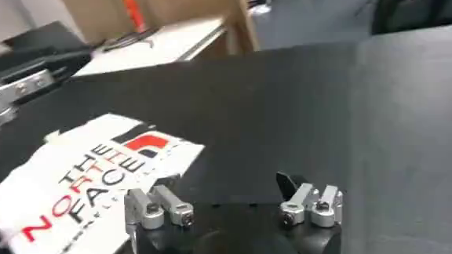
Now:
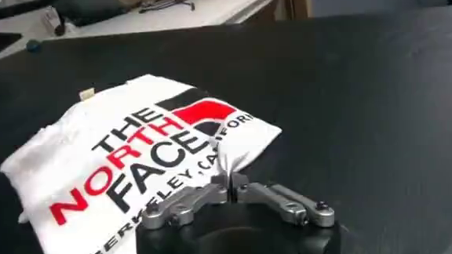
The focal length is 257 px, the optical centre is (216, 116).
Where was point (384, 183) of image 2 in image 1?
[267, 175]
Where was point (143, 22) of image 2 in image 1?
[106, 61]
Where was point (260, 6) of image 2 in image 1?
[209, 41]
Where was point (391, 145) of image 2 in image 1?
[277, 149]
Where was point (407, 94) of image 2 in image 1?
[295, 111]
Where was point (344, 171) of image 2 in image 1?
[245, 170]
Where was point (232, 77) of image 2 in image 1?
[178, 108]
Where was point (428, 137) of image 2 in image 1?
[300, 140]
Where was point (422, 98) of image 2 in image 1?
[303, 113]
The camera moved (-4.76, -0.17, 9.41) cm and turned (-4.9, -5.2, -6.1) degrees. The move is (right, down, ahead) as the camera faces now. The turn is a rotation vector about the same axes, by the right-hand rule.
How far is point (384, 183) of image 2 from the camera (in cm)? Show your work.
Same point in image 1: (267, 175)
Lens distortion: small
Corrected for the turn = (267, 175) rotated by (4.9, 5.2, 6.1) degrees = (285, 160)
Parallax in x = 285 - 384 = -99 px
Pixels from centre = 285 - 216 = 69 px
Depth = (focal length * move right - pixels from centre * move ahead) / parallax = (257 * (-4.76) - 69 * 9.41) / (-99) = (-1223.32 - 649.29) / (-99) = -1872.61 / (-99) = 18.9 cm
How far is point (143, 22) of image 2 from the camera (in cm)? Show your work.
Same point in image 1: (106, 61)
Lens distortion: small
Corrected for the turn = (106, 61) rotated by (4.9, 5.2, 6.1) degrees = (138, 30)
Parallax in y = 30 - 22 = 8 px, too small to triangulate
Estimated depth ≈ 98.5 cm
